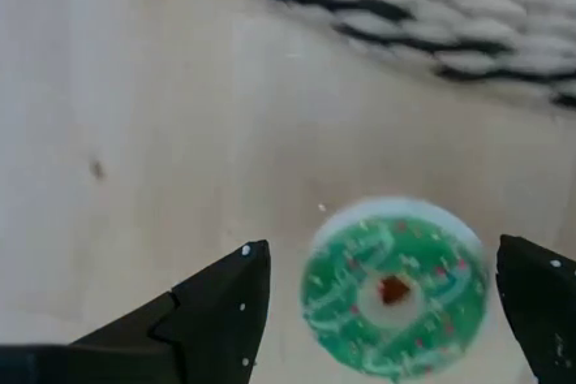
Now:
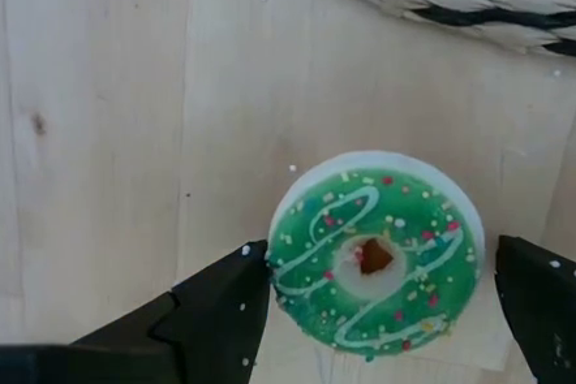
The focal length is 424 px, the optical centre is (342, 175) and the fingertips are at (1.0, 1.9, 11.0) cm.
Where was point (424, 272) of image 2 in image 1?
[438, 304]
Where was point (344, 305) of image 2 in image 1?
[369, 334]
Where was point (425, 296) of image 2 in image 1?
[441, 325]
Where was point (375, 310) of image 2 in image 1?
[398, 339]
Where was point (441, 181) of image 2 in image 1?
[451, 223]
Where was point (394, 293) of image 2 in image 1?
[413, 324]
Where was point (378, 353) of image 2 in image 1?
[403, 377]
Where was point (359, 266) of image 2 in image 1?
[381, 299]
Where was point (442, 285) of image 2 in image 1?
[455, 315]
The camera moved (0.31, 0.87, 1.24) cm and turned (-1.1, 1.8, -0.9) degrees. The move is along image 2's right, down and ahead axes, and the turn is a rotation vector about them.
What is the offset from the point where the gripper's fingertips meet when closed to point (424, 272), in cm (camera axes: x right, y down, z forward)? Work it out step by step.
Same point in image 1: (438, 304)
Lens distortion: small
With the camera's turn undone = (438, 304) rotated by (1.1, -1.8, 0.9) degrees = (422, 296)
Shift in y = 296 - 272 = 24 px
Pixels from centre = 296 - 175 = 121 px
Depth = (focal length * move down - pixels from centre * move ahead) / shift = (424 * 0.87 - 121 * 1.24) / 24 = (368.88 - 150.04) / 24 = 218.84 / 24 = 9.1 cm
Right of the camera = (x - centre x) * depth / focal length = (424 - 342) * 9.1 / 424 = 1.8 cm
Down from the camera = (y - centre y) * depth / focal length = (272 - 175) * 9.1 / 424 = 2.1 cm
From the fingertips = (right, down, depth) - fingertips = (1.8, 2.1, 9.1) - (1.0, 1.9, 11.0) = (0.8, 0.2, -1.9) cm
Is that point where the fingertips would close? yes
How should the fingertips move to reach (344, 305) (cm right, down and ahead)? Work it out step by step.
Same point in image 1: (369, 334)
Lens distortion: small
With the camera's turn undone = (369, 334) rotated by (1.1, -1.8, 0.9) degrees = (353, 325)
Shift in y = 325 - 305 = 20 px
Pixels from centre = 325 - 175 = 150 px
Depth = (focal length * move down - pixels from centre * move ahead) / shift = (424 * 0.87 - 150 * 1.24) / 20 = (368.88 - 186) / 20 = 182.88 / 20 = 9.1 cm
Right of the camera = (x - centre x) * depth / focal length = (344 - 342) * 9.1 / 424 = 0.0 cm
Down from the camera = (y - centre y) * depth / focal length = (305 - 175) * 9.1 / 424 = 2.8 cm
From the fingertips = (right, down, depth) - fingertips = (0.0, 2.8, 9.1) - (1.0, 1.9, 11.0) = (-1.0, 0.9, -1.9) cm
Is that point where the fingertips would close? yes
